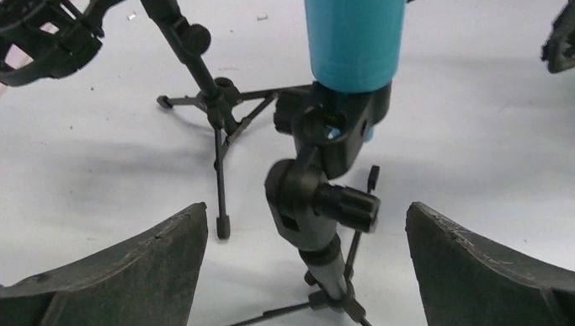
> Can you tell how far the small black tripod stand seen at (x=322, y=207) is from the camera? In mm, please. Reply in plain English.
I'd say 108 mm.
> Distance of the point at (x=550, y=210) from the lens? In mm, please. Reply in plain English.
The depth is 292 mm.
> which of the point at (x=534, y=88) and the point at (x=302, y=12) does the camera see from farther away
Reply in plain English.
The point at (x=302, y=12) is further away.
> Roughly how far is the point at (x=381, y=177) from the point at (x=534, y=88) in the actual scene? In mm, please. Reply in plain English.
186 mm or so.
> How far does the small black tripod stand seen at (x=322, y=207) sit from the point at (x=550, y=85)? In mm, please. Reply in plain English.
~366 mm
